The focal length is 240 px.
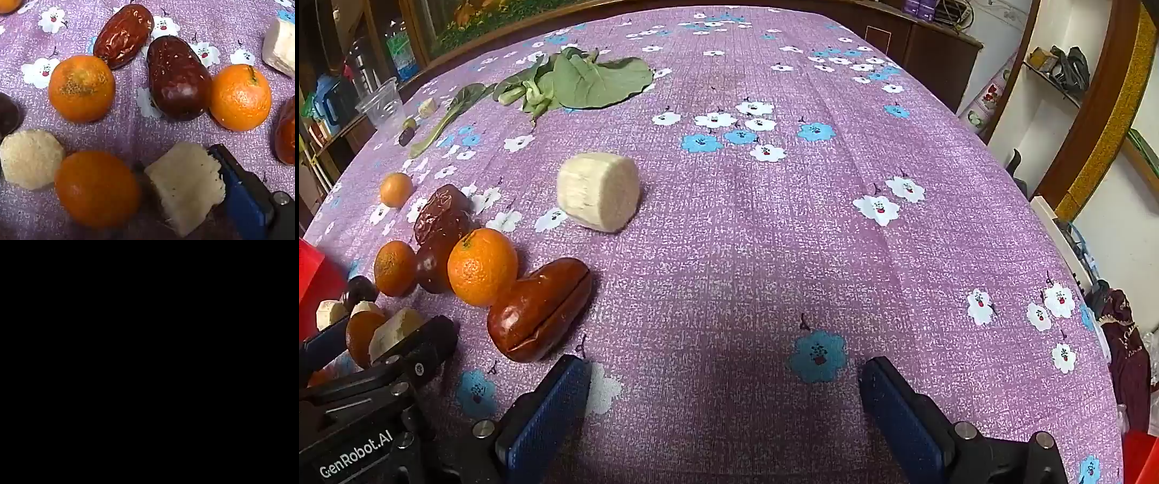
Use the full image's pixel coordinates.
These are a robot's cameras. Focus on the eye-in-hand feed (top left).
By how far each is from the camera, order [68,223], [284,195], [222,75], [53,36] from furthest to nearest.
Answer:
[53,36] → [222,75] → [68,223] → [284,195]

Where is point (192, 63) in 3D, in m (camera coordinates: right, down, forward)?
(0.023, -0.027, 0.117)

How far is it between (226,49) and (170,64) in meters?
0.069

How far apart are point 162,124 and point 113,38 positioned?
0.054 metres

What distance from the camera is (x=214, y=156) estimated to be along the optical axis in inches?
4.16

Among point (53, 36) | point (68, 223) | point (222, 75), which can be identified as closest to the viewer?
point (68, 223)

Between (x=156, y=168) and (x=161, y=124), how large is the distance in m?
0.038

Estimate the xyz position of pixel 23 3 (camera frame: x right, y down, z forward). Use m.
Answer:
(-0.094, -0.088, 0.152)

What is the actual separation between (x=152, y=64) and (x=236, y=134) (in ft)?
0.206

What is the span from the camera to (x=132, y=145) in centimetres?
12.1

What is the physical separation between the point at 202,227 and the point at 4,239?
0.091m

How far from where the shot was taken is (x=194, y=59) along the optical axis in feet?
0.393

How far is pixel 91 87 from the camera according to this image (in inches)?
4.09

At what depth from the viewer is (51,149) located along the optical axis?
96mm

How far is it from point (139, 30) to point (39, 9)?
8.3 cm

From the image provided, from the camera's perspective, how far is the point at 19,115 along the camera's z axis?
11.6 cm

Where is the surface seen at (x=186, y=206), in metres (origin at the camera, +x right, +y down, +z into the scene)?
(0.015, 0.032, 0.085)

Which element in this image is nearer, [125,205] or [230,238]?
[125,205]

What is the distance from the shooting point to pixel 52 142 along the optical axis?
0.097 m

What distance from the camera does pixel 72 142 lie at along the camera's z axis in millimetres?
116

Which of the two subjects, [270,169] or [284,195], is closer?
[284,195]

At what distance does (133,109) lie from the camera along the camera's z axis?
129 millimetres
